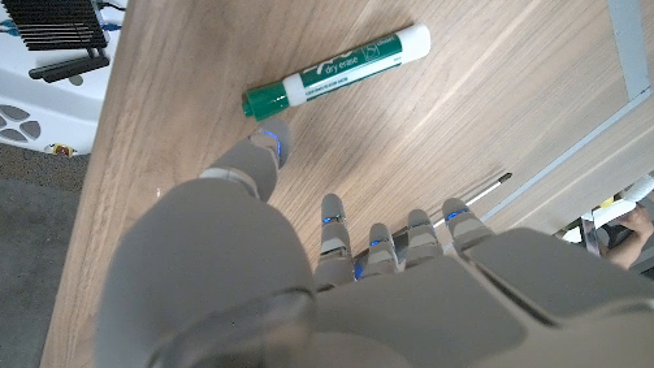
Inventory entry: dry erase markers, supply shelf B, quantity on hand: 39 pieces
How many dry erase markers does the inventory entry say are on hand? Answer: The entry lists 39 pieces on hand.
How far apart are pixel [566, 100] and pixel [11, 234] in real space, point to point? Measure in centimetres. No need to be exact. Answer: 146 cm.
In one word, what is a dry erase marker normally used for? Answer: Writing
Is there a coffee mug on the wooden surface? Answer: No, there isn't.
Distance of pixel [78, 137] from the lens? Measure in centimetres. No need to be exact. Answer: 66 cm.
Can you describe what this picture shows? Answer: A grey robotic hand reaches over a wood-grain tabletop where a dry erase marker and a thin screwdriver-like tool are lying.
